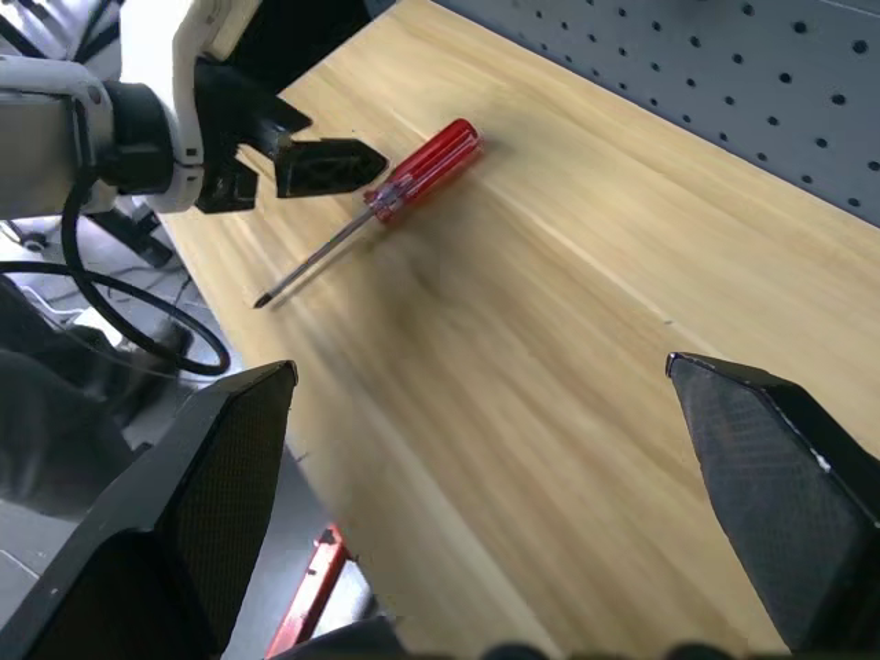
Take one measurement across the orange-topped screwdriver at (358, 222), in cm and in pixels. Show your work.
Physical span ≈ 17.9 cm
Endpoints: (255, 305), (475, 131)
Span in the image = sqrt((475 - 255)^2 + (305 - 131)^2) = 280 px
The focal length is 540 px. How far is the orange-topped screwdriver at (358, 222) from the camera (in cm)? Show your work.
Depth = focal length * physical span / span in the image = 540 * 17.9 / 280 = 34.5 cm
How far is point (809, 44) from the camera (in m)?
0.219
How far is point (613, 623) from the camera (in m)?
0.213
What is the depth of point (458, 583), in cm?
23.8
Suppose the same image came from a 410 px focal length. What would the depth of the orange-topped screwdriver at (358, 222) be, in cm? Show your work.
Depth = focal length * physical span / span in the image = 410 * 17.9 / 280 = 26.2 cm
